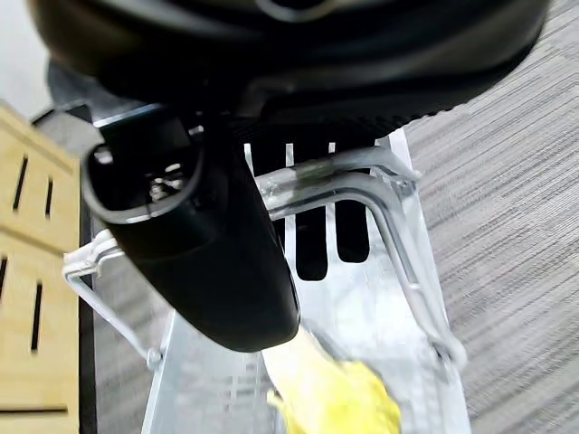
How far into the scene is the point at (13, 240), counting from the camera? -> Maybe 726 millimeters.
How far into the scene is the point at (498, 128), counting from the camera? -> Maybe 716 millimeters.
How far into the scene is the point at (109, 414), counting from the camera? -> Maybe 686 millimeters.
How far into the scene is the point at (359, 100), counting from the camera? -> Maybe 54 millimeters.
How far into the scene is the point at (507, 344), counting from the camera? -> Maybe 492 millimeters.
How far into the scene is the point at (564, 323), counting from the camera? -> Maybe 477 millimeters.
